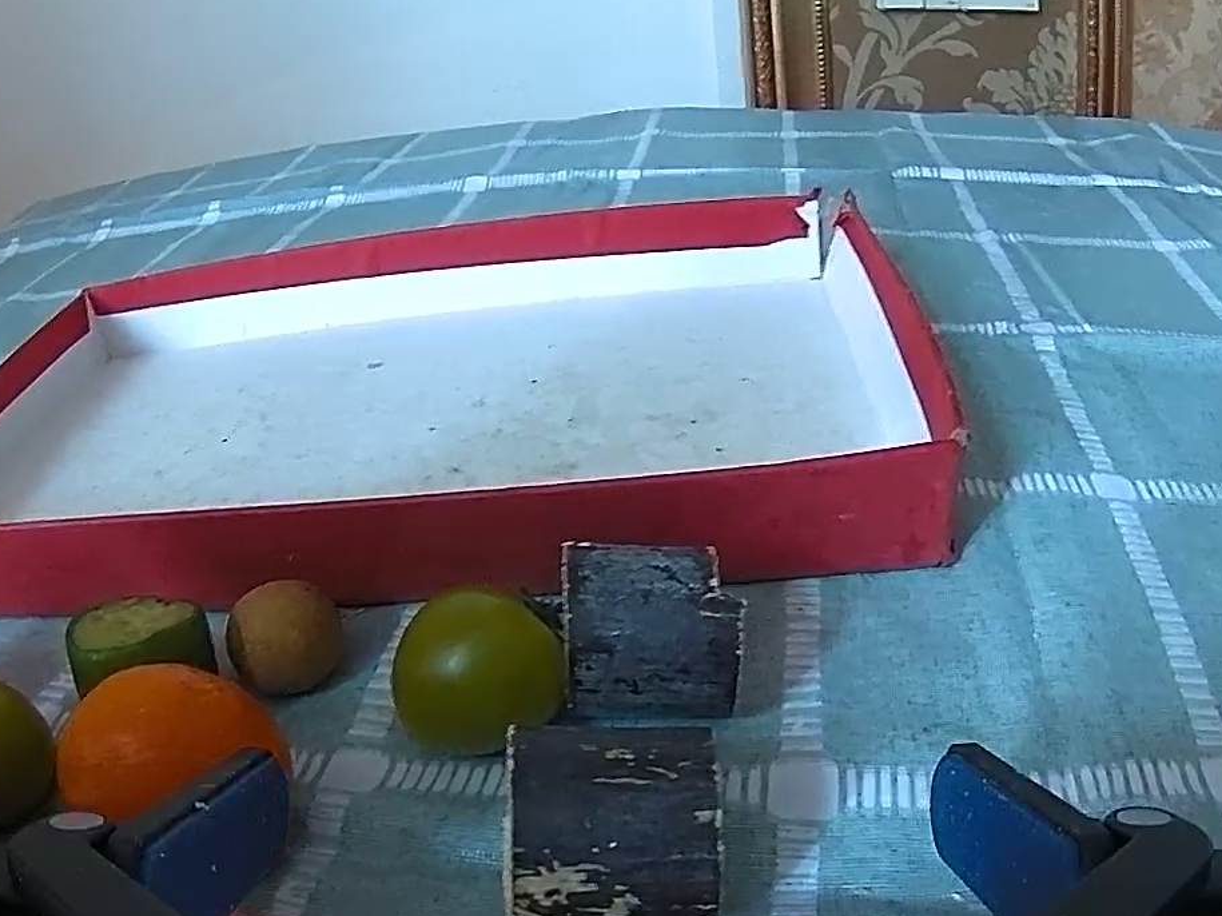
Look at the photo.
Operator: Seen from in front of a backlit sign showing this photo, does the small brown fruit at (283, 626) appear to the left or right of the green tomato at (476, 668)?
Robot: Left
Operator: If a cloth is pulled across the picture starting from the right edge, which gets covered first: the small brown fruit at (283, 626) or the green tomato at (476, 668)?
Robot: The green tomato
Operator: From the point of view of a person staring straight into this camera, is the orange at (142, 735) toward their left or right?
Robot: Right
